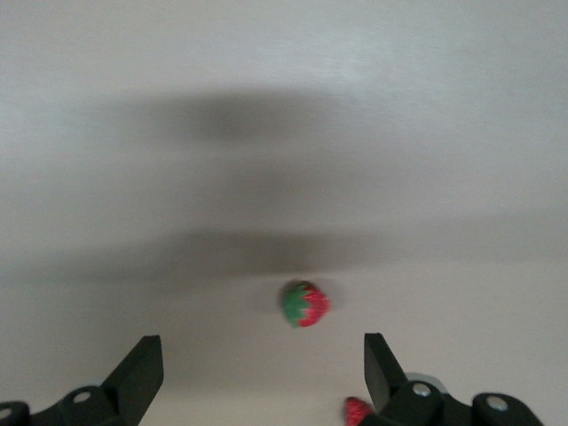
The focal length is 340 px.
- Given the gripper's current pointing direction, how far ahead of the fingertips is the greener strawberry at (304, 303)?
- 88 mm ahead.
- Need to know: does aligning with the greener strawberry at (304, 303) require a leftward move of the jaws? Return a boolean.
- false
